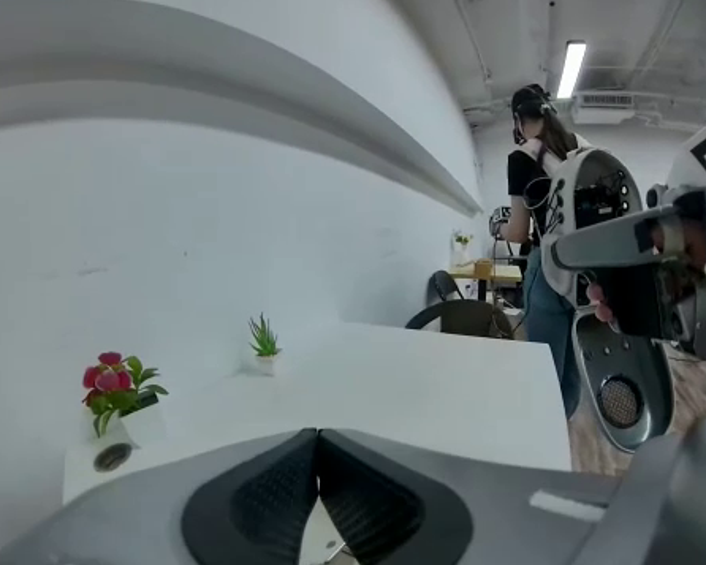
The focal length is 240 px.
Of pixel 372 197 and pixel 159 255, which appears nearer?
pixel 159 255

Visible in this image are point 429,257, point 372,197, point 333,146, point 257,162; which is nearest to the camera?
point 257,162

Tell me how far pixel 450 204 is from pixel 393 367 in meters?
2.36

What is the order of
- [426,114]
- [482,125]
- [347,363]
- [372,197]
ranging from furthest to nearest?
1. [482,125]
2. [426,114]
3. [372,197]
4. [347,363]

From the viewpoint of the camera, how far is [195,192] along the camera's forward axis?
1.397ft

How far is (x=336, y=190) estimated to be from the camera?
828 mm

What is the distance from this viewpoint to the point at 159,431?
0.831ft

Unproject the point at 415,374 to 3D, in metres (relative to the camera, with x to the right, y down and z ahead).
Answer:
(0.125, 0.175, 0.440)

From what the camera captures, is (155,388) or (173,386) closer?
(155,388)

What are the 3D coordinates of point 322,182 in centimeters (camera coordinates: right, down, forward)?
(-9.5, -33.1, 76.5)

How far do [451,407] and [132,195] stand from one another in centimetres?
65.6

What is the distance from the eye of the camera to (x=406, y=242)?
1.34 m

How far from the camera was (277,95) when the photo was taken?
60.2cm

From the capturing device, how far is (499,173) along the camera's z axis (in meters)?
3.88

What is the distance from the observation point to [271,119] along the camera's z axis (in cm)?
59.2

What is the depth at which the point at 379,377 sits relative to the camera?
44.0 cm

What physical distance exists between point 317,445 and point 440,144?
1870 mm

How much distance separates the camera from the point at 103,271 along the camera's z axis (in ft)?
0.91

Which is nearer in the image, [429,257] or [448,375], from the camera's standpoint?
[448,375]

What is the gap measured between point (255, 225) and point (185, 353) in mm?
340

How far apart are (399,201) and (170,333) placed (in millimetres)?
1223

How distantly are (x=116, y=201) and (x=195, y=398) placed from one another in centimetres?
40.9

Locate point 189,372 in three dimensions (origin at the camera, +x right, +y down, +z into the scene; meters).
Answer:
(-0.335, 0.182, 0.398)
